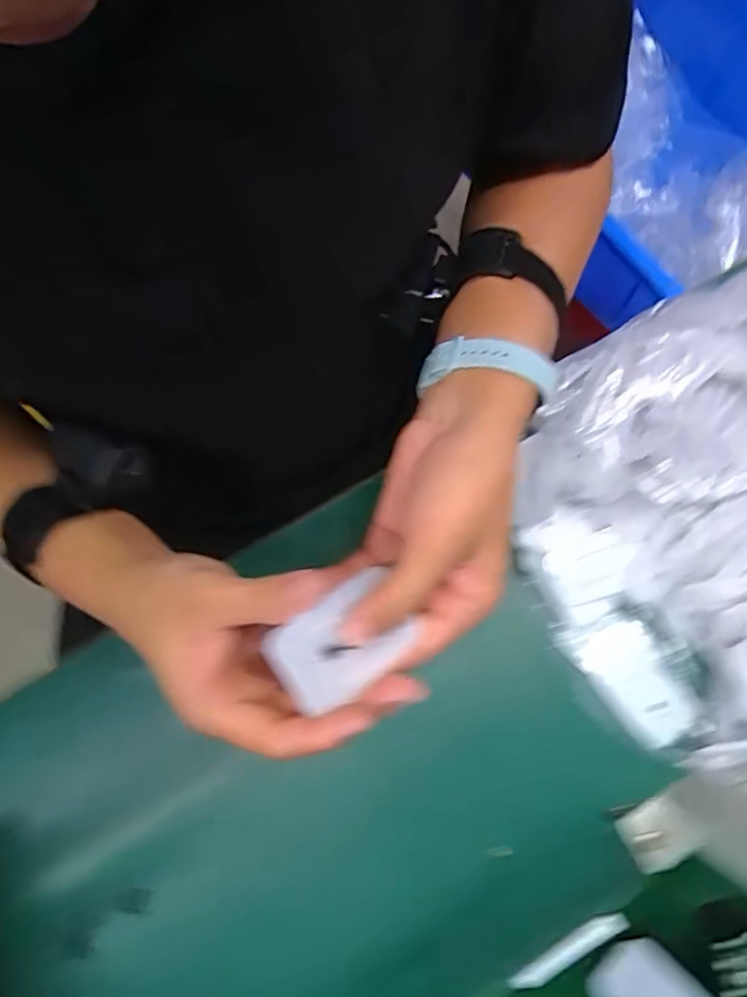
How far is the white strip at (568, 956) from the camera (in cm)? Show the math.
Endpoints: (511, 989), (623, 915)
Actual size: about 9.1 cm
Apparent size = sqrt((623 - 511)^2 + (989 - 915)^2) = 134 px
Focal length: about 600 px
Depth = focal length * actual size / apparent size = 600 * 9.1 / 134 = 40.7 cm
